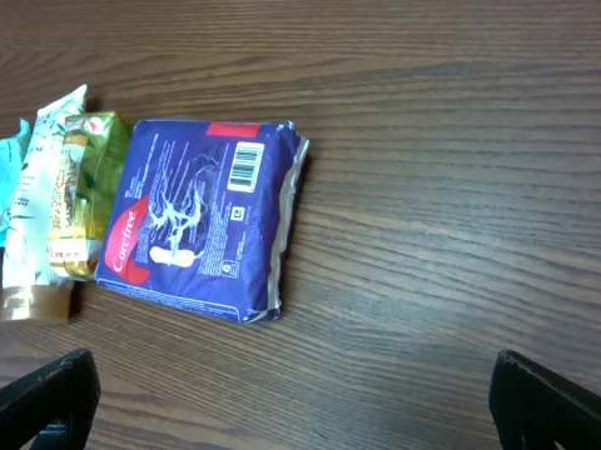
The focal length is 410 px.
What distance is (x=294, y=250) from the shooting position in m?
0.293

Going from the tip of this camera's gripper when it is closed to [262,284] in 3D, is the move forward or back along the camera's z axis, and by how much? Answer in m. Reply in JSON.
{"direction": "forward", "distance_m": 0.151}

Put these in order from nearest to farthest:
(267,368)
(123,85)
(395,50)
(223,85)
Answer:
(267,368), (395,50), (223,85), (123,85)

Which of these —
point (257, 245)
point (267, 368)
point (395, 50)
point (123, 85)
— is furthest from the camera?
point (123, 85)

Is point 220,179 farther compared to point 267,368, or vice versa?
point 267,368

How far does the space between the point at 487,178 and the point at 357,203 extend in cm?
8.5

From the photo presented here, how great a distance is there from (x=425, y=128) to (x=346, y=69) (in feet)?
0.258

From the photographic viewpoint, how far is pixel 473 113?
10.86 inches

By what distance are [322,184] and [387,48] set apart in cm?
11.5

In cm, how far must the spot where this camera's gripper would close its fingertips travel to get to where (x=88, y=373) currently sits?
4.6

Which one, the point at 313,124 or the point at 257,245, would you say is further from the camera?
the point at 313,124

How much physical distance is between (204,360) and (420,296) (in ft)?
0.526

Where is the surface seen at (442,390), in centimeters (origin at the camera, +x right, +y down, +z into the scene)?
(8.6, 10.0, 24.7)

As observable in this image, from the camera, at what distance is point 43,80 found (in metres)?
0.415

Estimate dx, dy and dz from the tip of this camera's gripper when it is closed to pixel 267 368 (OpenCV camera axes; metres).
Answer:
(-0.021, 0.065, 0.187)

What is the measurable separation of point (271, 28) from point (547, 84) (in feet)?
0.703

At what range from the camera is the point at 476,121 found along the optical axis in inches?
10.78

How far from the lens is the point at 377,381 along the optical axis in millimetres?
259

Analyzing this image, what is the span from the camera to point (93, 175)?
0.314 m

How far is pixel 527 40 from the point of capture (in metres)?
0.275

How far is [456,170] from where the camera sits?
271 millimetres

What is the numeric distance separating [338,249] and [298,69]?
15.0 cm

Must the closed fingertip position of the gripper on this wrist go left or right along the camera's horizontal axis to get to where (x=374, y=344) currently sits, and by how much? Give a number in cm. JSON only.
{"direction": "right", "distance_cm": 5.0}

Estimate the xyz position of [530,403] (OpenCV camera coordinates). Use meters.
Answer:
(0.045, 0.035, 0.080)

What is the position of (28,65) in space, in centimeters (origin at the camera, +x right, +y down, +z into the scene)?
(-29.4, -17.3, 42.8)

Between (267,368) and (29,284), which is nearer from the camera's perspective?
(267,368)

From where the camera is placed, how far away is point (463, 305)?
25.3cm
